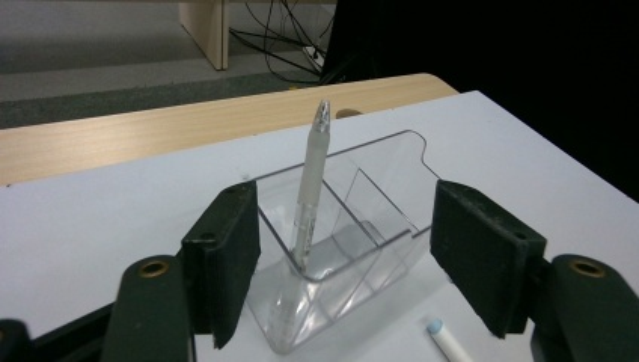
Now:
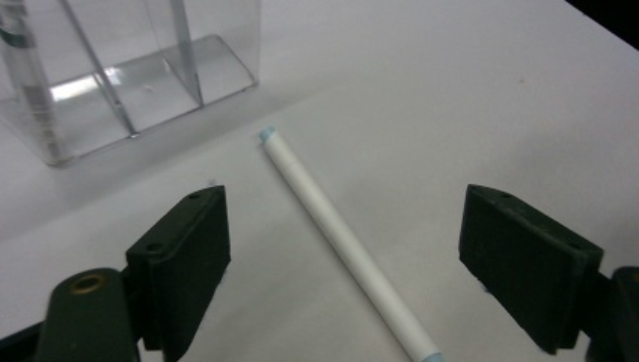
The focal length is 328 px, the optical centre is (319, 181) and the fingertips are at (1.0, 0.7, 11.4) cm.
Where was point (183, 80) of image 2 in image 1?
[353, 263]
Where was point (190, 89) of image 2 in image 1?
[361, 274]
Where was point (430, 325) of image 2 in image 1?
out of view
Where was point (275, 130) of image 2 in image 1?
[442, 323]
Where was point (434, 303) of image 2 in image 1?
out of view
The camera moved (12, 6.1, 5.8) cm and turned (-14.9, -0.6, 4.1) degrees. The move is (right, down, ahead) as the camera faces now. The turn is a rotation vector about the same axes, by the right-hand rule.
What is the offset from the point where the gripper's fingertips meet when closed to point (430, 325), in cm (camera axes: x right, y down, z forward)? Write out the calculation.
Same point in image 1: out of view, so can't triangulate
Depth ≈ 15.9 cm
Right of the camera = (x − centre x) × depth ÷ focal length = (430 − 319) × 15.9 ÷ 328 = 5.4 cm
Down from the camera = (y − centre y) × depth ÷ focal length = (325 − 181) × 15.9 ÷ 328 = 7.0 cm
From the fingertips = (right, down, depth) − fingertips = (5.4, 7.0, 15.9) − (1.0, 0.7, 11.4) = (4.4, 6.3, 4.5) cm
Between the fingers? no
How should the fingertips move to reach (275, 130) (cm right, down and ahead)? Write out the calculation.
Same point in image 1: (442, 323)
Lens distortion: small
Corrected for the turn = (442, 323) rotated by (14.9, 0.6, -4.1) degrees = (444, 222)
Shift in x = 444 − 275 = 169 px
Pixels from centre = 444 − 319 = 125 px
Depth = (focal length × move right − pixels from centre × move ahead) ÷ shift = (328 × 12 − 125 × 5.8) ÷ 169 = (3936 − 725) ÷ 169 = 3211 ÷ 169 = 19.0 cm
Right of the camera = (x − centre x) × depth ÷ focal length = (275 − 319) × 19.0 ÷ 328 = -2.5 cm
Down from the camera = (y − centre y) × depth ÷ focal length = (130 − 181) × 19.0 ÷ 328 = -3.0 cm
From the fingertips = (right, down, depth) − fingertips = (-2.5, -3.0, 19.0) − (1.0, 0.7, 11.4) = (-3.5, -3.7, 7.6) cm
Between the fingers? no
